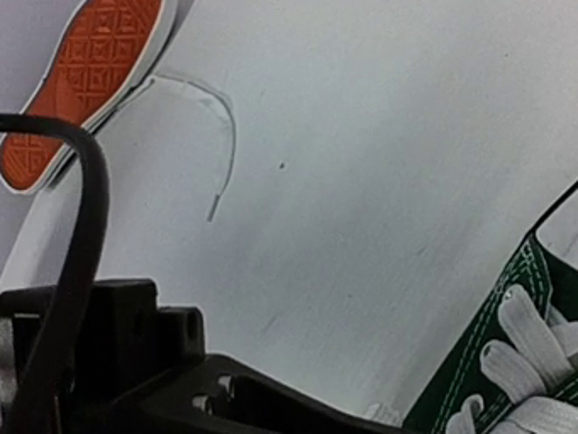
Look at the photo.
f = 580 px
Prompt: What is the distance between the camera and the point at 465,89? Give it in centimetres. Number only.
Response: 26

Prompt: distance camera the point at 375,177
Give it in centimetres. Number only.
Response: 28

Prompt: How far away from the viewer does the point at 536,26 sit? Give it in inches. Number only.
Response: 10

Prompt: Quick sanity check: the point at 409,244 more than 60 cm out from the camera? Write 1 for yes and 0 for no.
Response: 0

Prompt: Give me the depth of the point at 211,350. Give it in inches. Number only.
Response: 13

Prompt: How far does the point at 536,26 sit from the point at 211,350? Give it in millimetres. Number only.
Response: 239

